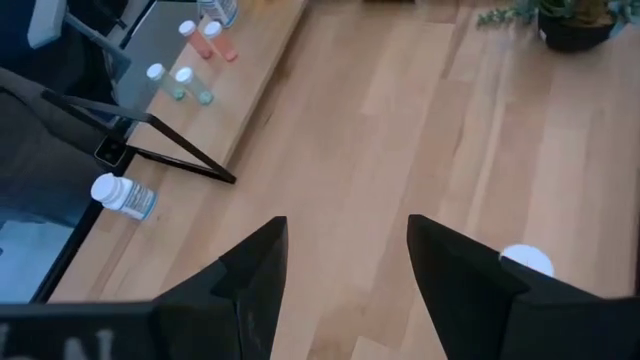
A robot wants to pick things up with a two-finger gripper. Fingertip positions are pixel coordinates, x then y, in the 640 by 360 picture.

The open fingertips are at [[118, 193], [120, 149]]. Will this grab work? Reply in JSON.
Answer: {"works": false, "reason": "finger_hits_object"}

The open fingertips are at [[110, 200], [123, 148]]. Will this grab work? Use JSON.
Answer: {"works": false, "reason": "finger_hits_object"}

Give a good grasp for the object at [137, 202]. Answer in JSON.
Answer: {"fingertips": [[113, 224], [125, 168]]}

